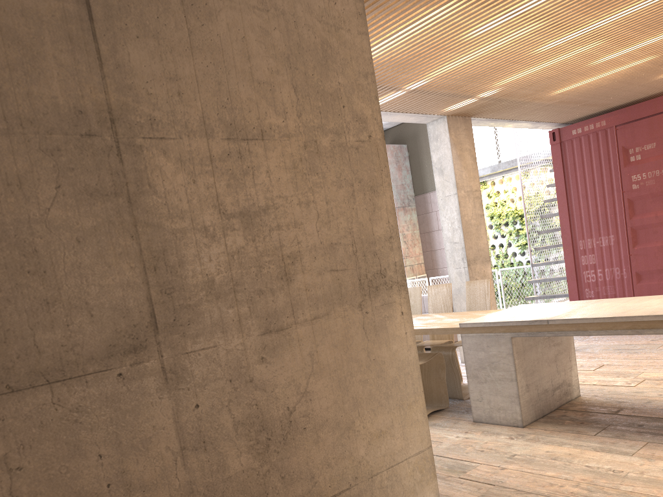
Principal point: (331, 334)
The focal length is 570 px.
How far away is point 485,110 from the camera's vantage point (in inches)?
291

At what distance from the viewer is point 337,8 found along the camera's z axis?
3.20 m

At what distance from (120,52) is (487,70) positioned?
4302 mm

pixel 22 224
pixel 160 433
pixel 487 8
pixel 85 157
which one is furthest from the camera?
pixel 487 8

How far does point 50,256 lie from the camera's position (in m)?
2.22

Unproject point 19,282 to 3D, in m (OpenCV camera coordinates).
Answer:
(-1.18, -0.20, 2.15)

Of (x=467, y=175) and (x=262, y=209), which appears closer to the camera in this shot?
(x=262, y=209)

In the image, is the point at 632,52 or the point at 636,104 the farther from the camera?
the point at 636,104

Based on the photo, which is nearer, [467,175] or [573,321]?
[573,321]

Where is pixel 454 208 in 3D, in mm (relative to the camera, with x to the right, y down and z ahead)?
(1616, -1651, 7439)

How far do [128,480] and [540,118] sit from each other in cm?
821

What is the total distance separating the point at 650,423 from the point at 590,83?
15.0 ft

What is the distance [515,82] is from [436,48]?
74.9 inches

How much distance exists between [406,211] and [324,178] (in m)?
12.6

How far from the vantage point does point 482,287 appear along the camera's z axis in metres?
6.28

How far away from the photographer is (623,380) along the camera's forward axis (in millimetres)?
5652

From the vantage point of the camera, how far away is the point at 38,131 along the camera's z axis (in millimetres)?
2204

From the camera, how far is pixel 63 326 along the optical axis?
2246 millimetres

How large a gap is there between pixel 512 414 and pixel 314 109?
305 cm

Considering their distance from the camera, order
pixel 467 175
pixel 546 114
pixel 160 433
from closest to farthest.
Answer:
pixel 160 433 < pixel 467 175 < pixel 546 114

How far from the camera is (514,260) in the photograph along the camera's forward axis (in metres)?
13.8

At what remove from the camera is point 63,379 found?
7.35ft

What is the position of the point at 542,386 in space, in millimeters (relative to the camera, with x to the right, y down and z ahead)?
(1854, 456, 4979)
